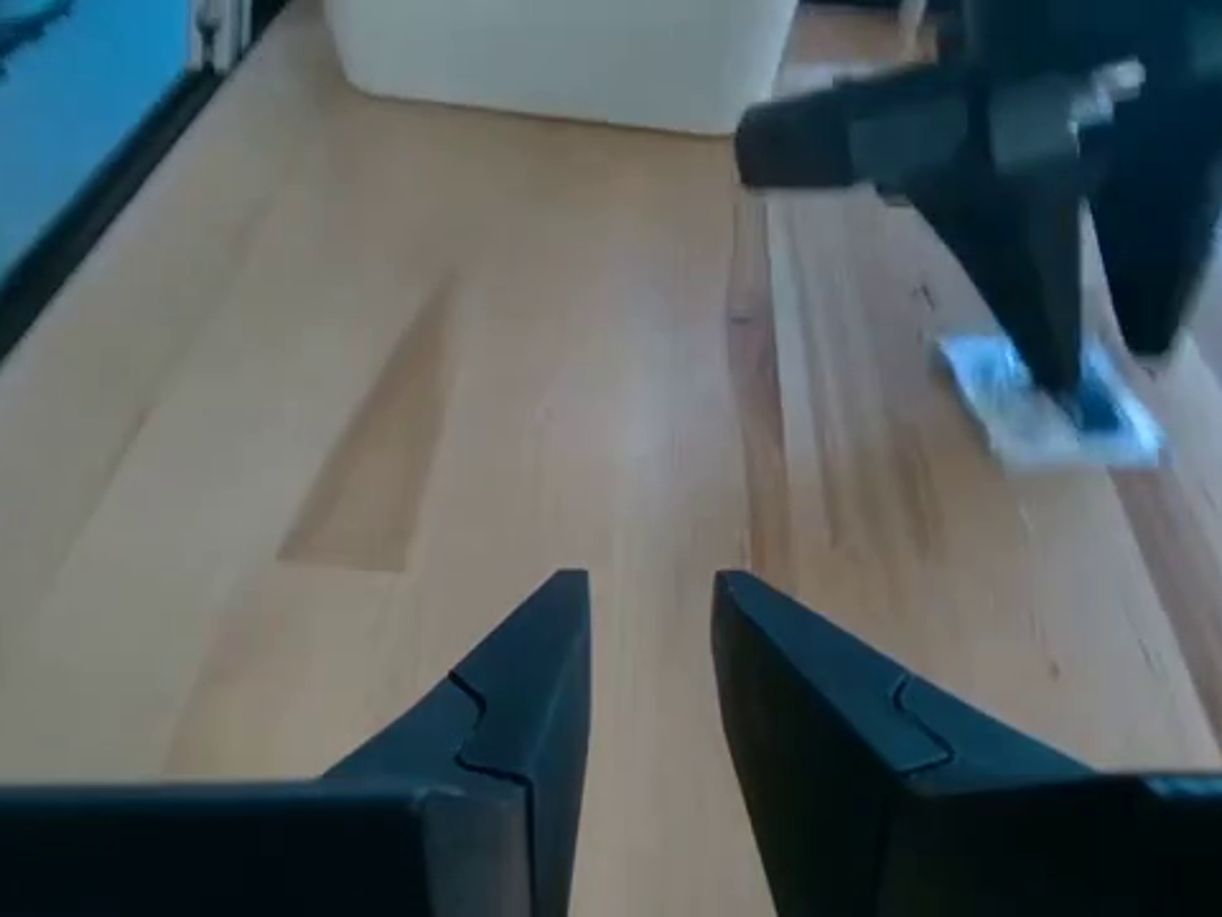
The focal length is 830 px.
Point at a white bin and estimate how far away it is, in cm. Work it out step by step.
Location: (660, 64)
Edges: (344, 67), (777, 67)
Size in the image = 777 − 344 = 433 px
Physical size ≈ 17.3 cm
Distance = focal length × physical size / size in the image = 830 × 17.3 / 433 = 33.2 cm
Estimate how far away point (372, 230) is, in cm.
28.8
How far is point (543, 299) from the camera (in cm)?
26.5
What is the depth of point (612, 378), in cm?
24.3
